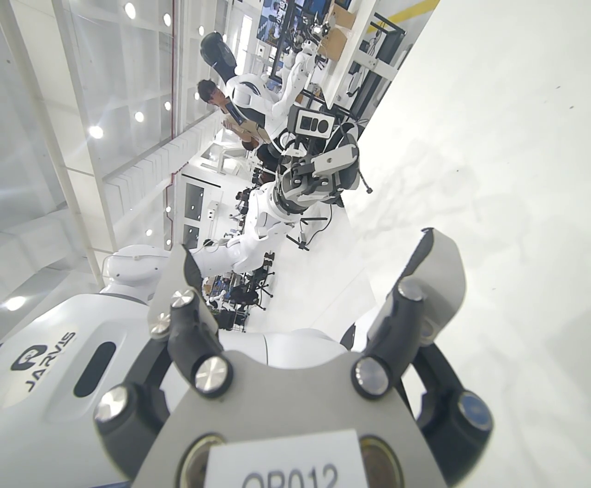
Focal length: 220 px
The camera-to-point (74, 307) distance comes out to 0.4 m.
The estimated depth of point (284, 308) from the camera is 3.2 m.
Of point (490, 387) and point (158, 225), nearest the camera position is point (490, 387).
